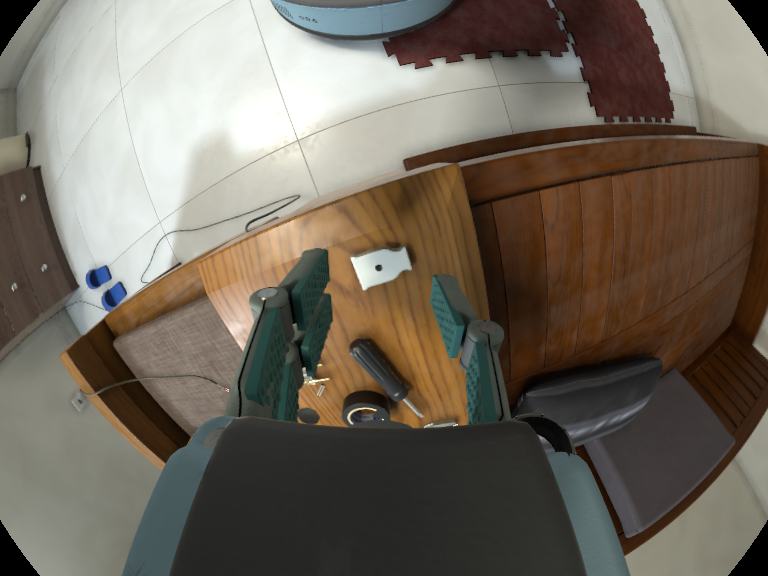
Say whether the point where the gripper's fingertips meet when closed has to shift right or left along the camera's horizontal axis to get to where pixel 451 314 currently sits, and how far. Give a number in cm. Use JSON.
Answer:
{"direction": "right", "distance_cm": 3.0}

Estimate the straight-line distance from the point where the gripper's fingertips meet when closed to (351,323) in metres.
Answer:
0.102

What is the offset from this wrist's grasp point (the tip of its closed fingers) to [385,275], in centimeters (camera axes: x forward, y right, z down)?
(6.9, 0.3, -1.7)

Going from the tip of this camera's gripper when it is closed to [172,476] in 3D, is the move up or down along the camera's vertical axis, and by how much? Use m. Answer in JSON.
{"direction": "down", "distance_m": 0.024}

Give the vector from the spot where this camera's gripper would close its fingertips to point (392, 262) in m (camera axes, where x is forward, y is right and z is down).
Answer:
(0.065, 0.008, -0.026)

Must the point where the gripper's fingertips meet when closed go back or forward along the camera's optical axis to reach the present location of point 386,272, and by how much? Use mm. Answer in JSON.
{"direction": "forward", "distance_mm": 68}

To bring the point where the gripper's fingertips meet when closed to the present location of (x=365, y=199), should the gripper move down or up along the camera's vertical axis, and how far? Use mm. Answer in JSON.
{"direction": "up", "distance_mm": 72}

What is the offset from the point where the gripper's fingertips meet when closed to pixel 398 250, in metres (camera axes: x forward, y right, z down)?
(0.062, 0.012, -0.035)

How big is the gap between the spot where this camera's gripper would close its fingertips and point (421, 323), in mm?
106

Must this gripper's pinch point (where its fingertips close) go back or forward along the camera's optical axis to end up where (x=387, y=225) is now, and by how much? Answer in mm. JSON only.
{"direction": "forward", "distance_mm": 60}

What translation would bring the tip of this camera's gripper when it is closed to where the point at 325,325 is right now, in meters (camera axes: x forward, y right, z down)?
(0.003, -0.028, 0.011)

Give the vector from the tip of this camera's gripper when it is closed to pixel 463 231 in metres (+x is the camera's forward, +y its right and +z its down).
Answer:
(0.066, 0.063, -0.051)

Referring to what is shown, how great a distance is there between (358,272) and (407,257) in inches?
1.49

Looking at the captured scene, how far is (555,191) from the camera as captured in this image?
311 mm

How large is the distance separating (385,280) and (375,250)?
24 millimetres

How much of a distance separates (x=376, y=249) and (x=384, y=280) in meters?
0.024

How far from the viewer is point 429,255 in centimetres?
20.3

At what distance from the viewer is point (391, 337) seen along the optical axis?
0.236m

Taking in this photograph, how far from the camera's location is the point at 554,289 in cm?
38.0

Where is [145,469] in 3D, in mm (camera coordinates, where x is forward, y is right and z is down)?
(1032, -1648, 1254)
